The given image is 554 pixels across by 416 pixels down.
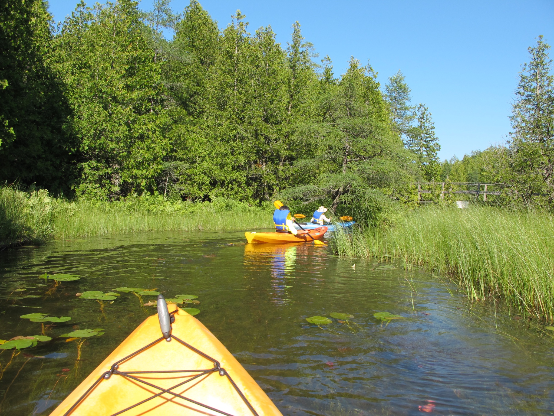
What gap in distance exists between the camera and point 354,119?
15.3 meters

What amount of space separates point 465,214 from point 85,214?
33.8ft

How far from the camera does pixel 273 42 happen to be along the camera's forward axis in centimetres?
2019

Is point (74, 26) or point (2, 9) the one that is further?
point (74, 26)

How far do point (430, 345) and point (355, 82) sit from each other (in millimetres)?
12961

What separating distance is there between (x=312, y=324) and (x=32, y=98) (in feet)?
41.1

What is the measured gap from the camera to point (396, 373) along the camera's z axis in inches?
141

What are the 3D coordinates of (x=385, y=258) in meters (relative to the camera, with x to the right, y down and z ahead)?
(2.44, 1.15, 9.23)

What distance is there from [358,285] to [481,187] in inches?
1211

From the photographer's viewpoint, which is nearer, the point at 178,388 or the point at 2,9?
the point at 178,388

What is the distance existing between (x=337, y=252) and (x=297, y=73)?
13230 millimetres

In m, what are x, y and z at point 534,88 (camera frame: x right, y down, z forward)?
(8.58, -3.96, 13.58)

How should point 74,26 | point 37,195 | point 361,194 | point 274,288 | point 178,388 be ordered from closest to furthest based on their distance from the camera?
point 178,388
point 274,288
point 37,195
point 361,194
point 74,26

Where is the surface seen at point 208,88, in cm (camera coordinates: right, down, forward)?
(-365, -643, 2192)

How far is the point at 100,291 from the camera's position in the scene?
582cm

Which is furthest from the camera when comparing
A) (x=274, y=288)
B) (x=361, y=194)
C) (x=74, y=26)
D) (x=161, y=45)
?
(x=161, y=45)

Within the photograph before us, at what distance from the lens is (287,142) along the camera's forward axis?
21062 mm

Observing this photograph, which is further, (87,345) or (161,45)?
(161,45)

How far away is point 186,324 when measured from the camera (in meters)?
2.80

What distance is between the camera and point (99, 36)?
16.5m

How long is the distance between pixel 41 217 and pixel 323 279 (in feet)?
25.0

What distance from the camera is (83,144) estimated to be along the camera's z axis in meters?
15.3

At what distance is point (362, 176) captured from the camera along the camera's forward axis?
50.6ft
